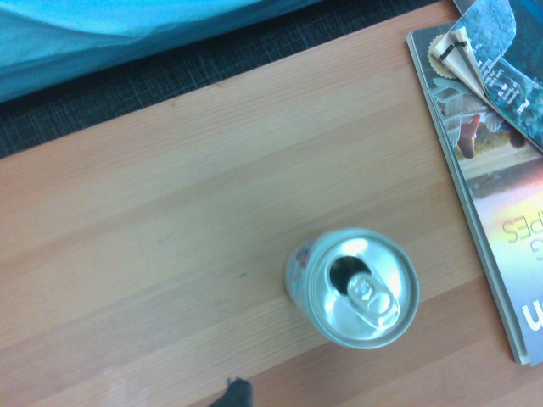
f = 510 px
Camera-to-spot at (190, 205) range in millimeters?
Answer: 379 millimeters
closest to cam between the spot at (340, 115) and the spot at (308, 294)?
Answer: the spot at (308, 294)
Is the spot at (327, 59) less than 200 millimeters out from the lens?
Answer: no
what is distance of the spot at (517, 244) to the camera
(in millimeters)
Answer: 388 millimeters
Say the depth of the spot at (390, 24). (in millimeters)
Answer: 405 millimeters
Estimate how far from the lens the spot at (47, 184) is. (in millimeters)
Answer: 372 millimeters
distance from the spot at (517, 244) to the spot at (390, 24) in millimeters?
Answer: 194 millimeters
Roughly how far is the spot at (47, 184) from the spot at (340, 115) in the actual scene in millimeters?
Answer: 222 millimeters
